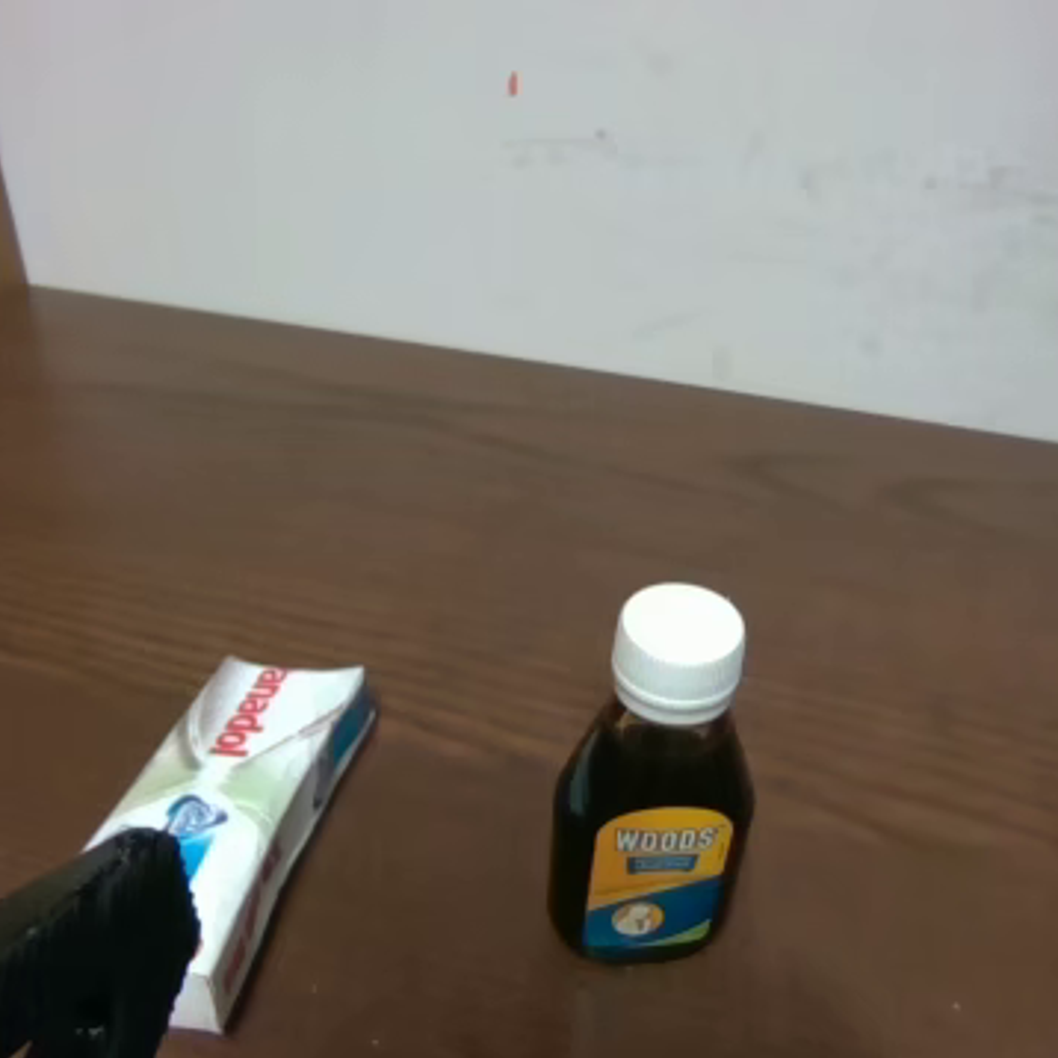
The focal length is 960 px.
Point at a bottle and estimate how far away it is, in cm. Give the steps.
Pixel: (654, 802)
Opposite edges: (564, 769), (747, 777)
Size in pixels = √((747 - 564)² + (777 - 769)²) = 183 px
Physical size ≈ 4.6 cm
Depth = focal length · physical size / size in pixels = 960 · 4.6 / 183 = 24.1 cm
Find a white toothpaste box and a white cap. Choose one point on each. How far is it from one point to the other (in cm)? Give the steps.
White toothpaste box: at (234, 787), depth ≈ 26.9 cm
White cap: at (681, 622), depth ≈ 22.1 cm
Gap across the image ≈ 13.3 cm
Depth gap = 26.9 - 22.1 = 4.8 cm
Distance = √(gap across the image² + depth gap²) = √(13.3² + 4.8²) = 14.1 cm
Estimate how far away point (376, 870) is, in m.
0.287
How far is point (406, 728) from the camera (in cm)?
33.8
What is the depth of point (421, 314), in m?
0.624
